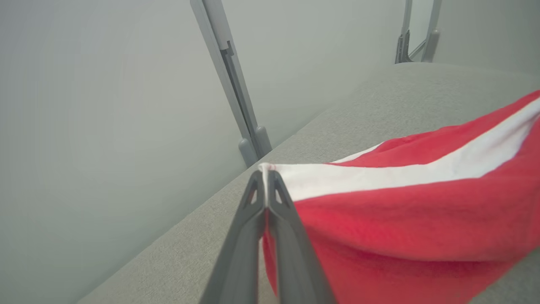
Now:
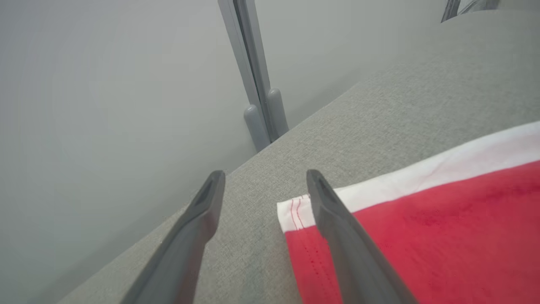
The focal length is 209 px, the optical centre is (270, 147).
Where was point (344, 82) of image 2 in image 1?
[318, 117]
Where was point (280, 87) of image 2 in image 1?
[265, 124]
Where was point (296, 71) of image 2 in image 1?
[277, 112]
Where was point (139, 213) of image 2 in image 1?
[158, 225]
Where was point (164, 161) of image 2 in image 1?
[179, 182]
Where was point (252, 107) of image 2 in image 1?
[244, 140]
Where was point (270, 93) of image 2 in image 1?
[257, 129]
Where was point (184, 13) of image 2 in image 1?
[196, 82]
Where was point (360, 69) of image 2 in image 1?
[330, 106]
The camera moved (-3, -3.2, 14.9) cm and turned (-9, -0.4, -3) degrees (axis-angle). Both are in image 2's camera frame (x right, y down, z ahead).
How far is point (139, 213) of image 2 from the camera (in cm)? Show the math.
Match in image 1: (158, 225)
Lens distortion: small
With the camera's turn undone = (158, 225) rotated by (9, 0.4, 3) degrees = (162, 184)
Disparity in y = 184 − 213 = -29 px
Pixels from centre = 184 − 147 = 37 px
Depth = (focal length × move down − pixels from centre × move ahead) / disparity = (209 × (-3.2) − 37 × 14.9) / (-29) = (-668.8 − 551.3) / (-29) = -1220.1 / (-29) = 42.1 cm
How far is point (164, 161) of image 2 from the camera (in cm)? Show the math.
Match in image 1: (179, 182)
Lens distortion: small
With the camera's turn undone = (179, 182) rotated by (9, 0.4, 3) degrees = (181, 144)
Disparity in x = 181 − 164 = 17 px
Pixels from centre = 181 − 270 = -89 px
Depth = (focal length × move right − pixels from centre × move ahead) / disparity = (209 × (-3) − (-89) × 14.9) / 17 = (-627 − (-1326.1)) / 17 = 699.1 / 17 = 41.1 cm
